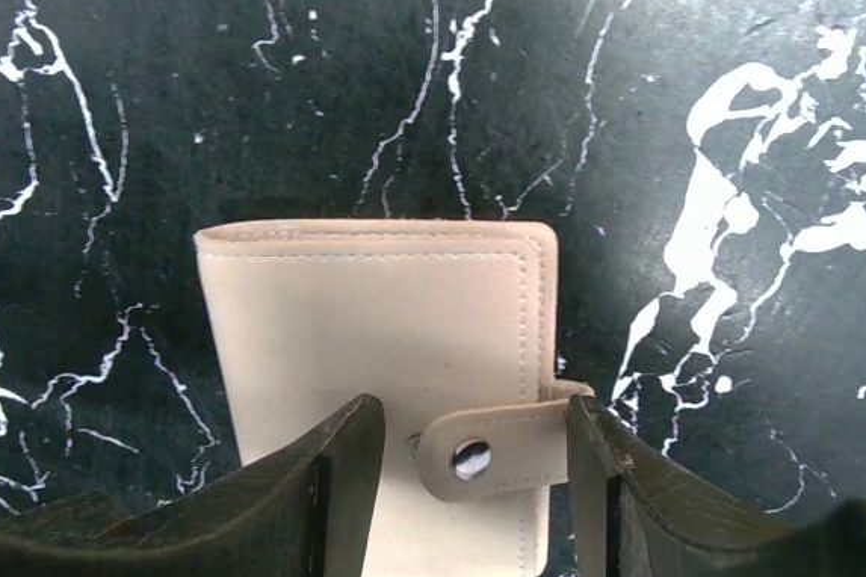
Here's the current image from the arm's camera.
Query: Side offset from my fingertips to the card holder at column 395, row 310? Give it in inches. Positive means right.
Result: -0.6
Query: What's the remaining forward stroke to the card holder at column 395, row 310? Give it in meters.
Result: 0.011
